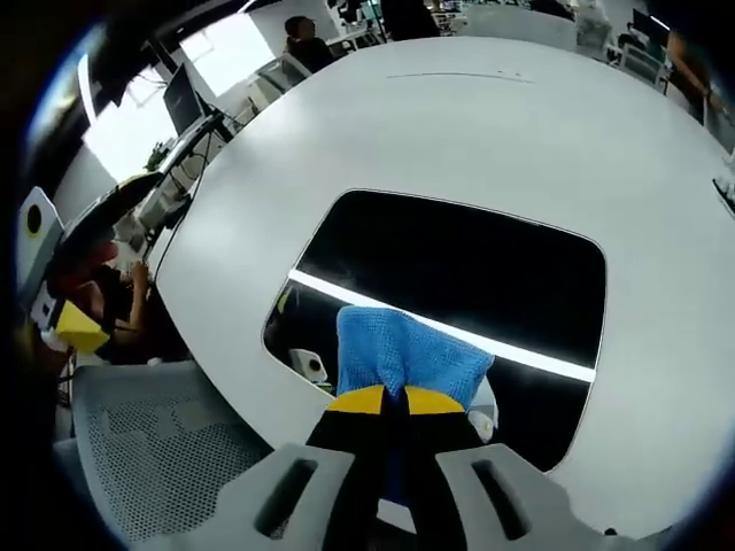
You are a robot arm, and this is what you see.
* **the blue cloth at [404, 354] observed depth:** 0.120 m
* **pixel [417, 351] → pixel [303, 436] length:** 0.103 m
